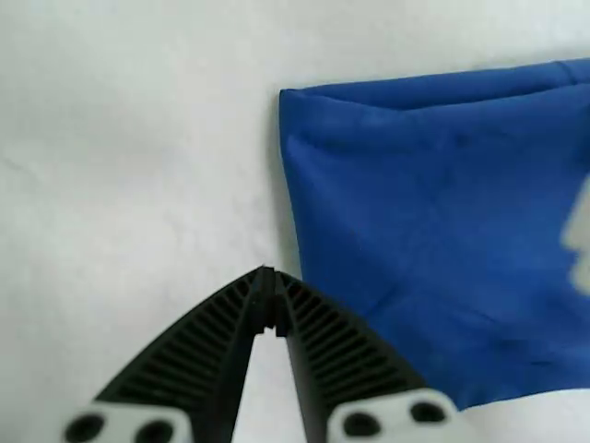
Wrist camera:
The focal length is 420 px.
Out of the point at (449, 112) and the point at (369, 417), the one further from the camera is the point at (449, 112).
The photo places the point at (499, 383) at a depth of 21.2 cm.
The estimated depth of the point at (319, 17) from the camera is 16.7 cm.
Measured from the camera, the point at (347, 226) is 18.8 cm away.
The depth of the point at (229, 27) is 16.8 cm.
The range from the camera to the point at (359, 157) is 18.1 cm.
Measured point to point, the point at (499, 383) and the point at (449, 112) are 13.9 cm apart.
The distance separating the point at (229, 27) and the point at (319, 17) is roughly 3.6 cm.
